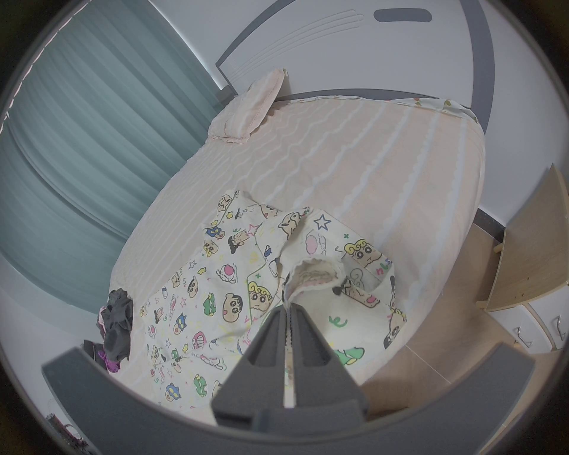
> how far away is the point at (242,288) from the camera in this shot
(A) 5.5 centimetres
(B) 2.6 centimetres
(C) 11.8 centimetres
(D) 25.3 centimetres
D
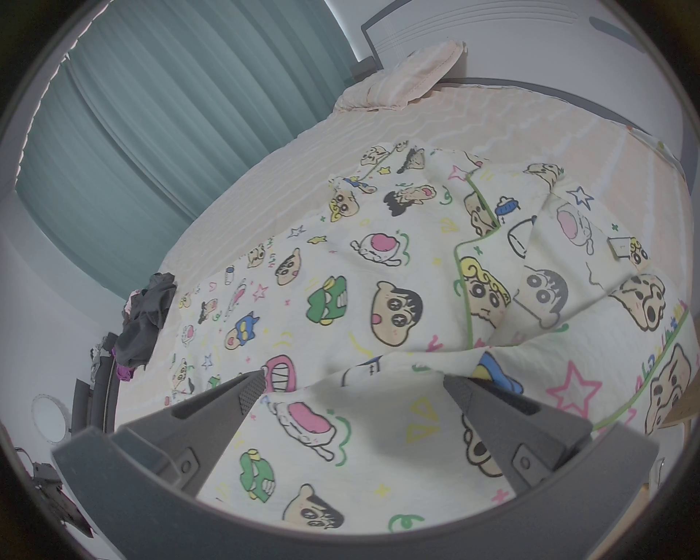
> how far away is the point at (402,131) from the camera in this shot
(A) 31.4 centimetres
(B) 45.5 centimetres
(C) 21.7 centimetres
A
